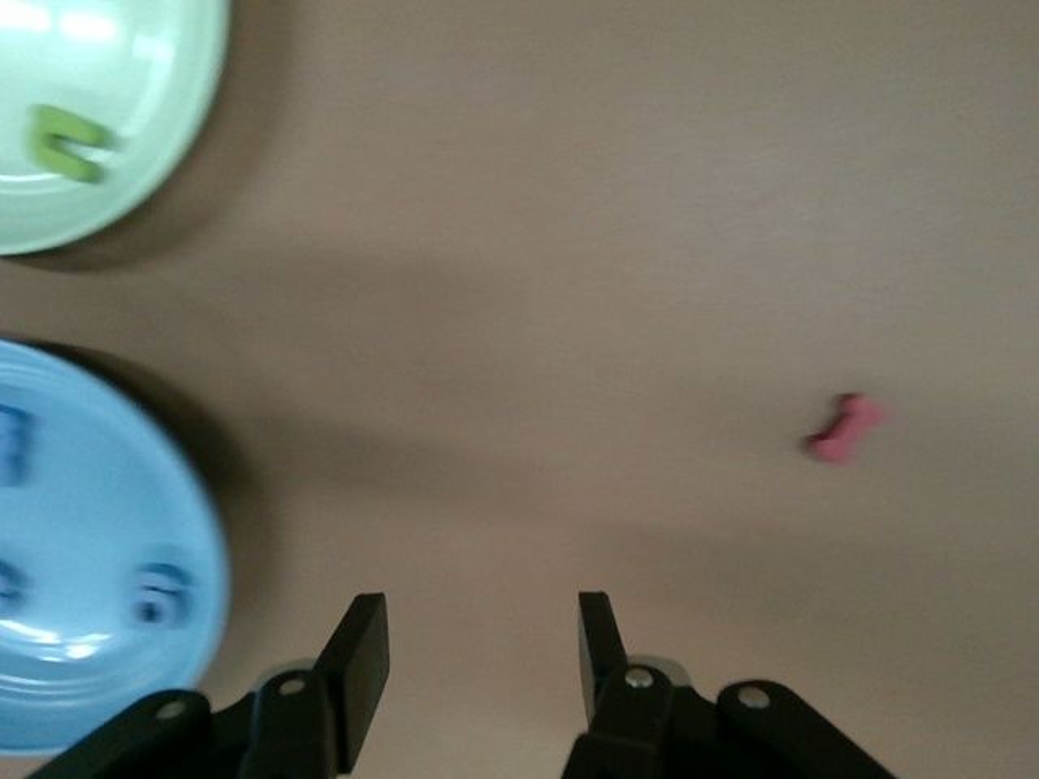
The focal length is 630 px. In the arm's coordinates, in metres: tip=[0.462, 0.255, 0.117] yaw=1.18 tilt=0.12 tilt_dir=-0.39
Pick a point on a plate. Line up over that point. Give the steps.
Plate: at (132, 65)
Where the gripper would land: (495, 460)
Offset right in the picture ≈ -0.133 m
Offset up in the picture ≈ 0.164 m
Picture right, in the arm's axes = (cos(yaw), sin(yaw)) = (cos(1.18), sin(1.18)) = (0.381, 0.925)
Picture up, in the arm's axes = (-sin(yaw), cos(yaw)) = (-0.925, 0.381)
Move = offset right × picture right + offset up × picture up = -0.133 × (0.381, 0.925) + 0.164 × (-0.925, 0.381) = (-0.202, -0.061) m
New position = tip + move = (0.462, 0.255) + (-0.202, -0.061) = (0.260, 0.194) m
Distance to move = √((-0.202)² + (-0.061)²) = 0.211 m
Already lined up (within 0.02 m)? 0.211 ≥ 0.02, so no
